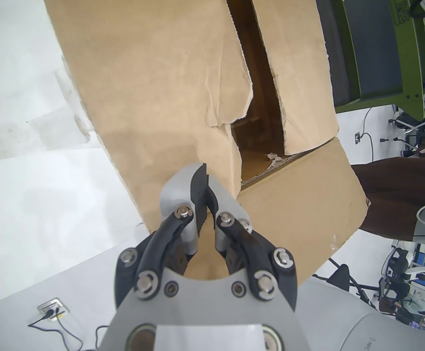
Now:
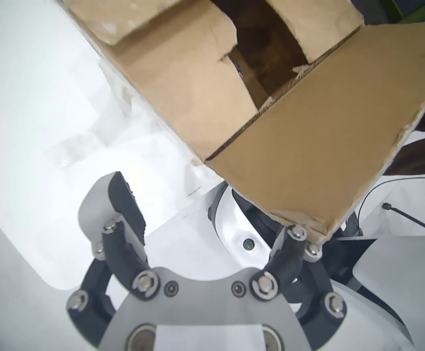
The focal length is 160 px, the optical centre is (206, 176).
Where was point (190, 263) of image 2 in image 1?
hidden
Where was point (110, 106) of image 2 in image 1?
[65, 99]
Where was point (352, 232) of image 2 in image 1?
hidden
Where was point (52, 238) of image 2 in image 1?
out of view
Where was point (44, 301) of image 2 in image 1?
out of view
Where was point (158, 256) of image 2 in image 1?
[83, 262]
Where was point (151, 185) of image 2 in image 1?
[97, 207]
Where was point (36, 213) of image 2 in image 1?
out of view
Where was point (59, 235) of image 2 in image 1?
out of view
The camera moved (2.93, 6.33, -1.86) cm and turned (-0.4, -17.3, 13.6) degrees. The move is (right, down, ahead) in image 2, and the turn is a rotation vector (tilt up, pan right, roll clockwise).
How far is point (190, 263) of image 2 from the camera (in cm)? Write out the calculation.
Same point in image 1: hidden, so can't triangulate
Depth by eye ≈ 95.5 cm
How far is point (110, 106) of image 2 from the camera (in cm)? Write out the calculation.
Same point in image 1: (65, 99)
Lens distortion: too large to triangulate
Depth by eye ≈ 29.7 cm
